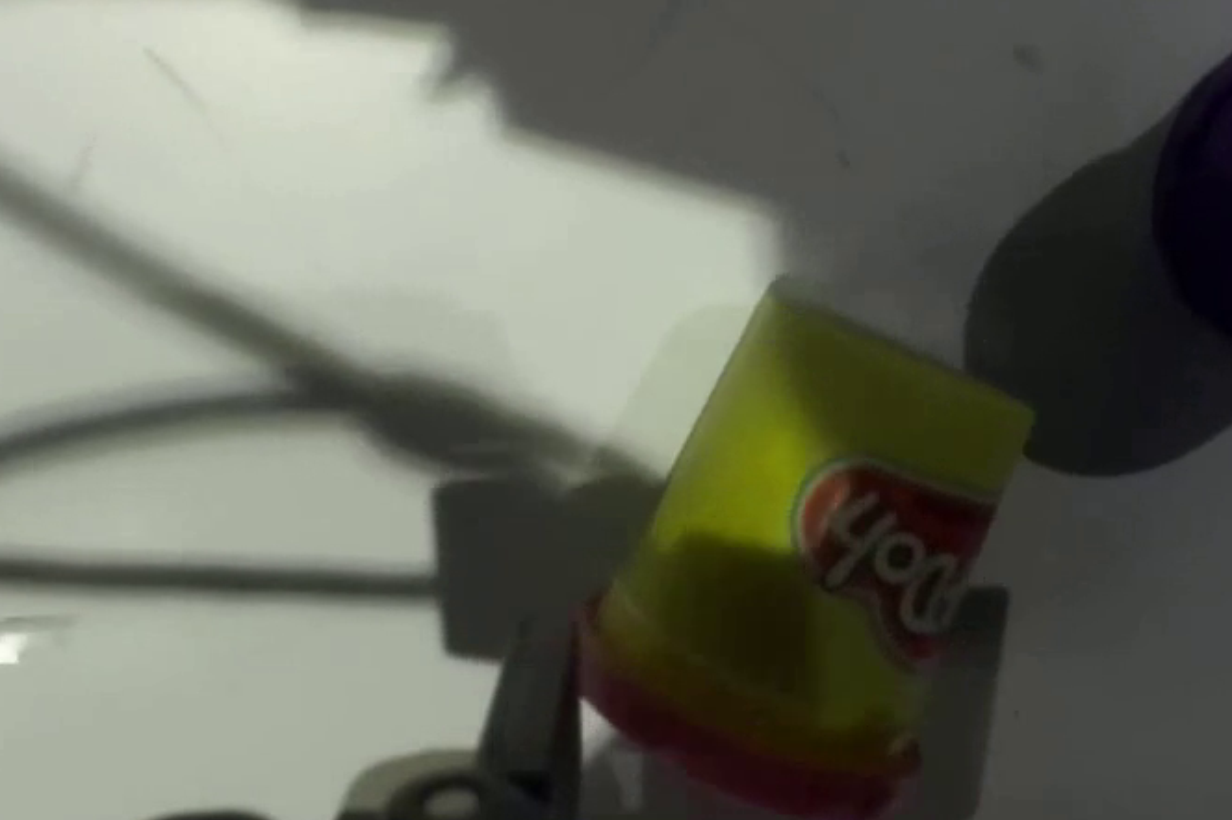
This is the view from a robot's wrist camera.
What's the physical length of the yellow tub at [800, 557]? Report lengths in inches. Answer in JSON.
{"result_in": 2.3}
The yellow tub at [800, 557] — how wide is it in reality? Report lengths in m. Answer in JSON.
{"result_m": 0.040}
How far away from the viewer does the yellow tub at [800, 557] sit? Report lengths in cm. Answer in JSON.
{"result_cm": 16.0}
